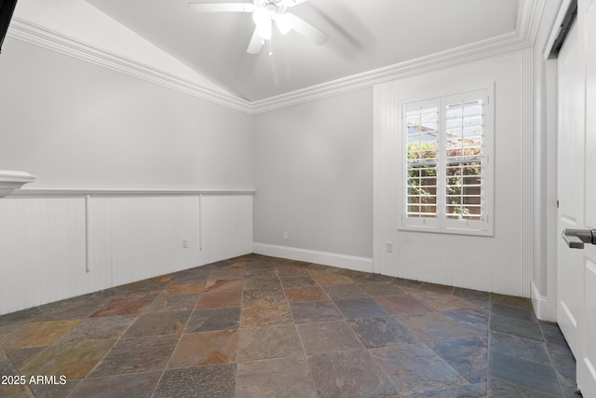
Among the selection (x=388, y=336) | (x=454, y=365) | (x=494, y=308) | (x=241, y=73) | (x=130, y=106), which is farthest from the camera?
(x=241, y=73)

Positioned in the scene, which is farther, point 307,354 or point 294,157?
point 294,157

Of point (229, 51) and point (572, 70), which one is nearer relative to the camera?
point (572, 70)

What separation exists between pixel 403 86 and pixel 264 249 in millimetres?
3064

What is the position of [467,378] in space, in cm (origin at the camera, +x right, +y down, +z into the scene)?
(91, 97, 151)

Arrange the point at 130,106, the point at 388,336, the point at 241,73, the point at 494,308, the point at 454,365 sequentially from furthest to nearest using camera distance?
the point at 241,73 > the point at 130,106 > the point at 494,308 > the point at 388,336 > the point at 454,365

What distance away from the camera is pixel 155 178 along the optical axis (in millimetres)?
3432

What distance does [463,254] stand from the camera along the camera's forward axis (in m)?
2.90

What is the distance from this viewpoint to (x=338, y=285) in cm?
305

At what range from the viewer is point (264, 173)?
456cm

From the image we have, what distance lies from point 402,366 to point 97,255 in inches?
118

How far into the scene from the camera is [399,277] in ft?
10.8

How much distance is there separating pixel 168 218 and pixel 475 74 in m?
3.83

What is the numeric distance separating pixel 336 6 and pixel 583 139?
2209 mm

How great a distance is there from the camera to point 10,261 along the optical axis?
237cm

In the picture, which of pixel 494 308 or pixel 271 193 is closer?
pixel 494 308

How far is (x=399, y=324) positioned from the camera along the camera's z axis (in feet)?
6.99

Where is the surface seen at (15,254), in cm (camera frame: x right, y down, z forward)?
(-243, 48, 240)

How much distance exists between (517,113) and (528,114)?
0.09 metres

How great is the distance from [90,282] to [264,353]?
86.3 inches

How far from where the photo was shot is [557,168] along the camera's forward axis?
80.9 inches

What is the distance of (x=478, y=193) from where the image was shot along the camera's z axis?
2797mm

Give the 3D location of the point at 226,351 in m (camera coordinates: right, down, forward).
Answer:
(-0.45, 0.97, 1.78)
